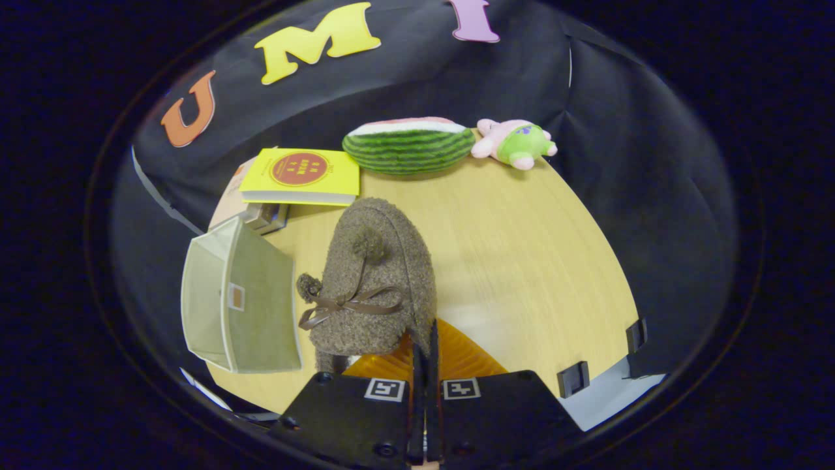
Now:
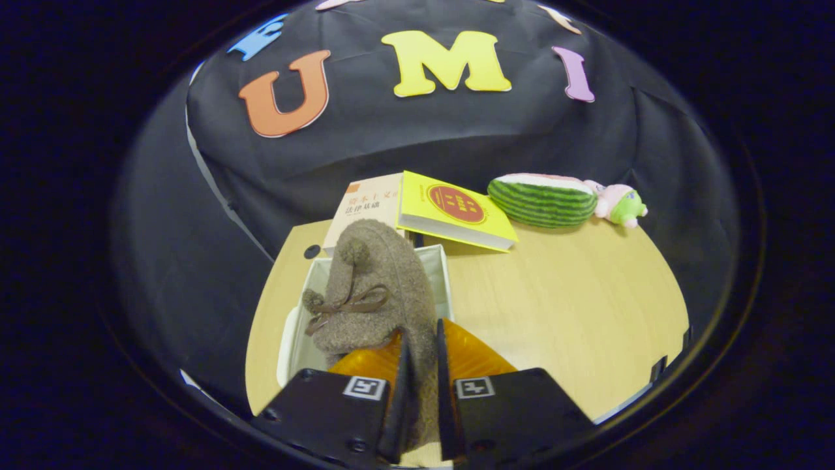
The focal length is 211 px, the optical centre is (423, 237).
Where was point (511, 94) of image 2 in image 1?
[382, 50]
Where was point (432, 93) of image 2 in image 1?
[296, 72]
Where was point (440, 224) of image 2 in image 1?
[273, 193]
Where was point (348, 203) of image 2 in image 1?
[231, 185]
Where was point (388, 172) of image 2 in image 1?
[273, 148]
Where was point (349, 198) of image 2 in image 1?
[233, 180]
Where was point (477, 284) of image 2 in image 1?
[312, 243]
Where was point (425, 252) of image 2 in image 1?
[238, 223]
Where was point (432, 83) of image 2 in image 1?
[294, 64]
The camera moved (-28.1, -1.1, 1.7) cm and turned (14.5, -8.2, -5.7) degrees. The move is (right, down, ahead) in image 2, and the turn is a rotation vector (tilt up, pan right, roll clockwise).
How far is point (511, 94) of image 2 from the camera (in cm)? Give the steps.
Match in image 1: (382, 50)
Lens distortion: too large to triangulate
Depth by eye ≈ 44.3 cm
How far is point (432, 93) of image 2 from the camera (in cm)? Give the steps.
Match in image 1: (296, 72)
Lens distortion: too large to triangulate
Depth by eye ≈ 45.2 cm
